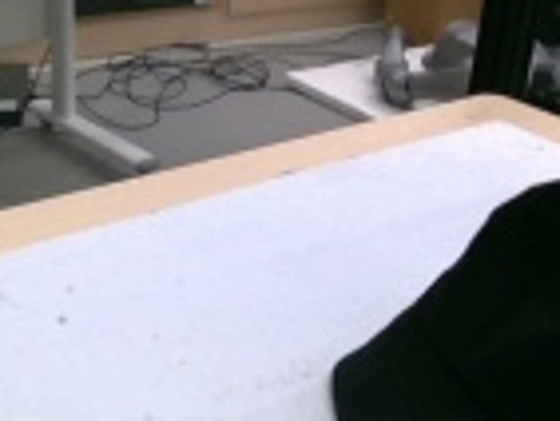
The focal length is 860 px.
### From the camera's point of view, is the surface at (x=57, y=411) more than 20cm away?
Yes.

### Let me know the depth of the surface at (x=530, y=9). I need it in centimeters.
In this image, the depth of the surface at (x=530, y=9) is roughly 167.4cm.

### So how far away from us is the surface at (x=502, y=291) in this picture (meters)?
The surface at (x=502, y=291) has a depth from the camera of 0.420m.

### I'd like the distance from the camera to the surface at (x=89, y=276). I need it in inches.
In camera coordinates, the surface at (x=89, y=276) has a depth of 22.2in.

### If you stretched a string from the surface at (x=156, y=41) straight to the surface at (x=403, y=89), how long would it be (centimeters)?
A straight line from the surface at (x=156, y=41) to the surface at (x=403, y=89) would be 100.2cm long.

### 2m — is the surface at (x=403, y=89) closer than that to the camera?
No.

